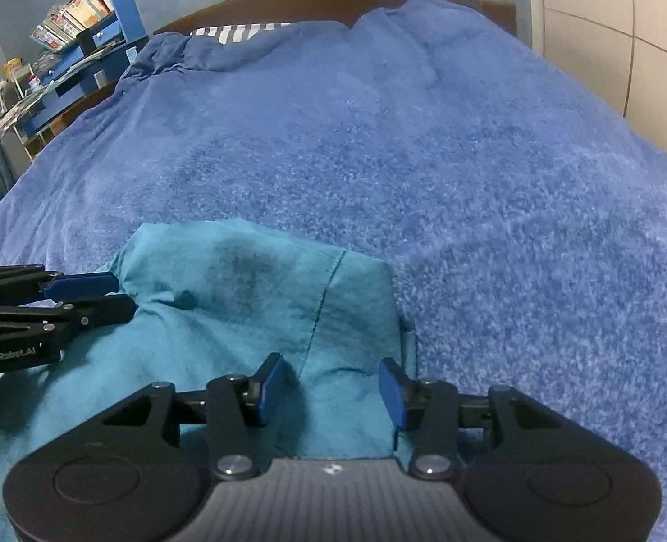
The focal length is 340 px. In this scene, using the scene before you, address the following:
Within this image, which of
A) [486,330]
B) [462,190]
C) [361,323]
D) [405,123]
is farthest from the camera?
[405,123]

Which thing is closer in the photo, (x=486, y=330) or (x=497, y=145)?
(x=486, y=330)

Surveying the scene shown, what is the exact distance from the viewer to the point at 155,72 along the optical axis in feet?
4.04

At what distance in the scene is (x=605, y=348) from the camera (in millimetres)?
135

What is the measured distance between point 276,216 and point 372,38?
2.880ft

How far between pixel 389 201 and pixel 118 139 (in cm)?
92.4

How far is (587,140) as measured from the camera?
25.0cm

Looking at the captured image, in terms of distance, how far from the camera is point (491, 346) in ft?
0.56

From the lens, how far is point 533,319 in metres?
0.17

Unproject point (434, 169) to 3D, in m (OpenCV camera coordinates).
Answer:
(0.094, -0.096, 0.295)

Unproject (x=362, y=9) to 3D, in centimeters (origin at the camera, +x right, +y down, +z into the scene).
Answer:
(14.2, -128.7, 128.0)

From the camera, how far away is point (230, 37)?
1383mm

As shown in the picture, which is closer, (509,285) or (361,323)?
(361,323)

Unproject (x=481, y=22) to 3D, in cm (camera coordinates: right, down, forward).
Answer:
(34.9, -60.0, 58.2)

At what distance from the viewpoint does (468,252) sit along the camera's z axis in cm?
21.8

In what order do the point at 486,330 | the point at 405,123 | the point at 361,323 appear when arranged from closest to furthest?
the point at 361,323, the point at 486,330, the point at 405,123

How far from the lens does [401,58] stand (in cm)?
70.2

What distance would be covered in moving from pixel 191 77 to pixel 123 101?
30.5 centimetres

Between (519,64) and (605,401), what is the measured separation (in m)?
0.54

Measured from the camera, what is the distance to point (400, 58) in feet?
2.30

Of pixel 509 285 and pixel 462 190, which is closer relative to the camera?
pixel 509 285

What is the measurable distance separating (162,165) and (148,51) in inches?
52.30

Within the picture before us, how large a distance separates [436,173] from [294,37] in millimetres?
1292
